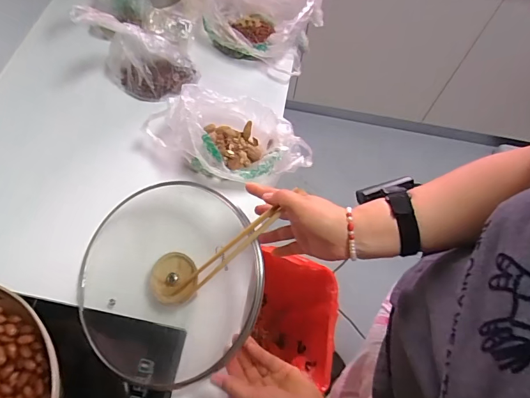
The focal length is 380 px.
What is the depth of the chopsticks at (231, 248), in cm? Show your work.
Edge pixels: (171, 296), (274, 205)
Actual size ≈ 19.2 cm
Size in the image = √((274 − 171)² + (296 − 205)²) = 137 px
Depth = focal length × actual size ÷ size in the image = 380 × 19.2 ÷ 137 = 53.3 cm
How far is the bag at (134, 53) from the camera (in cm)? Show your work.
Edge pixels: (72, 19), (196, 70)
Actual size ≈ 26.1 cm
Size in the image = √((196 − 72)² + (70 − 19)²) = 134 px
Depth = focal length × actual size ÷ size in the image = 380 × 26.1 ÷ 134 = 74.0 cm
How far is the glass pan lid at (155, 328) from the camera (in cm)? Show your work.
Edge pixels: (169, 181), (169, 390)
Actual size ≈ 31.5 cm
Size in the image = 390 − 181 = 209 px
Depth = focal length × actual size ÷ size in the image = 380 × 31.5 ÷ 209 = 57.3 cm
